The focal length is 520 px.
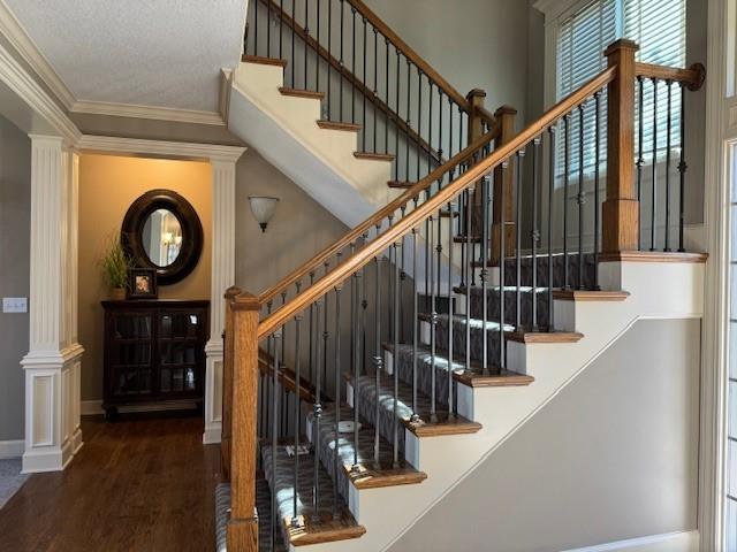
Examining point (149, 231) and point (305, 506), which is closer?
point (305, 506)

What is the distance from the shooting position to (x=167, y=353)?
4980 millimetres

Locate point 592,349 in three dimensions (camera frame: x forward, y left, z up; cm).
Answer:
(243, -104, -34)

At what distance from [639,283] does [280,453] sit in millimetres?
2116

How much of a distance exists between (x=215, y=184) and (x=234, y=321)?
251 centimetres

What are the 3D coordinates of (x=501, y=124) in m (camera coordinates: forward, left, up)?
(3.41, -0.87, 0.99)

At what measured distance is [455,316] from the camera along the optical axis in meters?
3.34

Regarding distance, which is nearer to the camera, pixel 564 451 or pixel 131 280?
pixel 564 451

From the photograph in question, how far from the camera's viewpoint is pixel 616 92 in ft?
8.37

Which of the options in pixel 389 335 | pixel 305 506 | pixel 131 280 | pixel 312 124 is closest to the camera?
pixel 305 506

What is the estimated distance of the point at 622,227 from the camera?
2.52m

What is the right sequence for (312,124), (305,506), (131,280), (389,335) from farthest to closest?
(131,280)
(389,335)
(312,124)
(305,506)

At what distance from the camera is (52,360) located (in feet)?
11.9

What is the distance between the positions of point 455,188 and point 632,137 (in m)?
0.97

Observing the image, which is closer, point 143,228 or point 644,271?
point 644,271

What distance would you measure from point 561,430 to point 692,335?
2.79 ft

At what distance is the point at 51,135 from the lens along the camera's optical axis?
365 centimetres

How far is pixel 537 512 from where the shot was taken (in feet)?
7.81

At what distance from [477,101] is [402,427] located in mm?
2572

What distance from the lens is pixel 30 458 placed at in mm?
3592

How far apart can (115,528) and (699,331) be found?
324 cm

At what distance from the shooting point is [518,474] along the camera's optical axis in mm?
2357

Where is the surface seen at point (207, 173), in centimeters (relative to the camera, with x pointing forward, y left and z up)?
(560, 173, 111)
